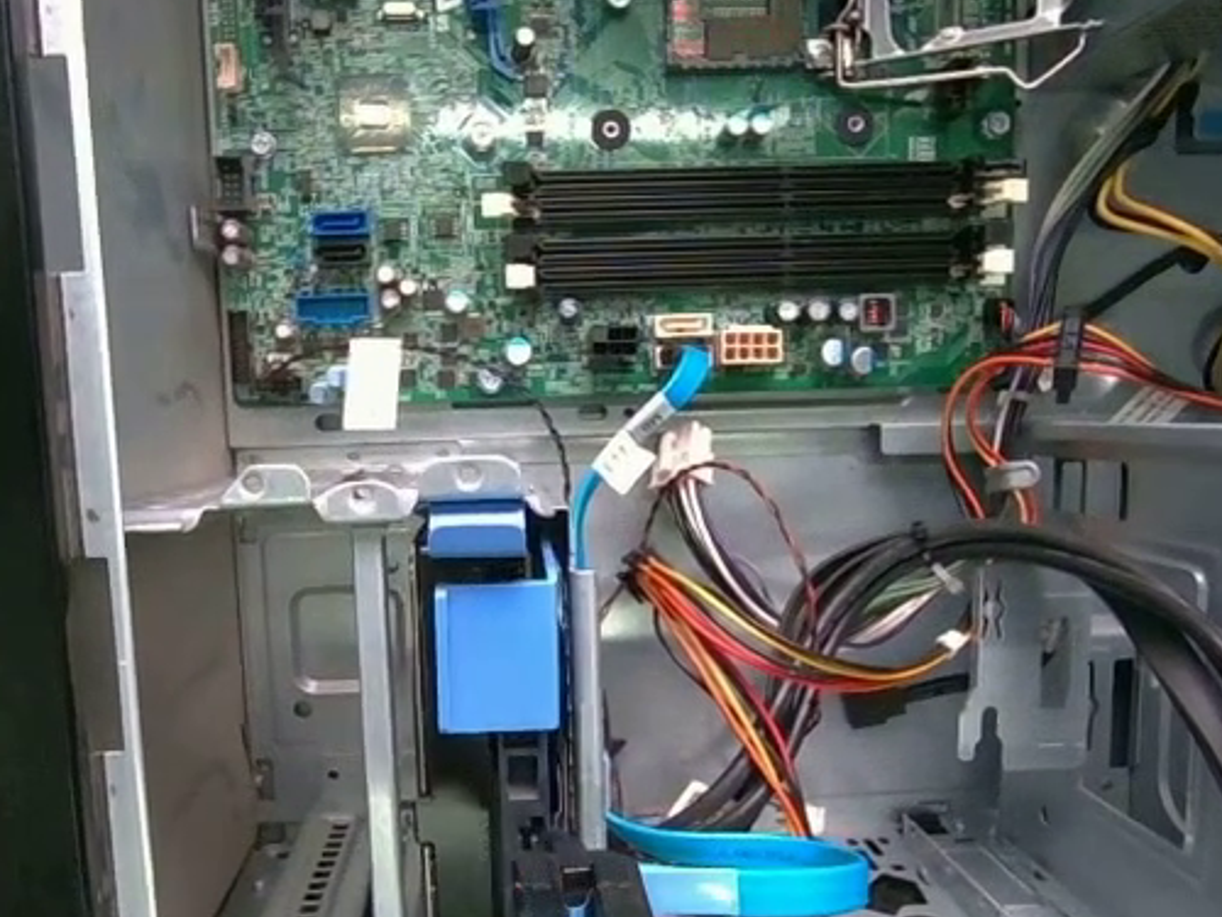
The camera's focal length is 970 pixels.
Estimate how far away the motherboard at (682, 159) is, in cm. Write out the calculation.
Real span ~ 24.1 cm
Edges: (215, 163), (1009, 157)
Span in the image = sqrt((1009 - 215)**2 + (163 - 157)**2) = 794 px
Distance = focal length * real span / span in the image = 970 * 24.1 / 794 = 29.4 cm
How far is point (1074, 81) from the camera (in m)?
0.30
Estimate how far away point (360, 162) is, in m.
0.29
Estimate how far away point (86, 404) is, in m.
0.15
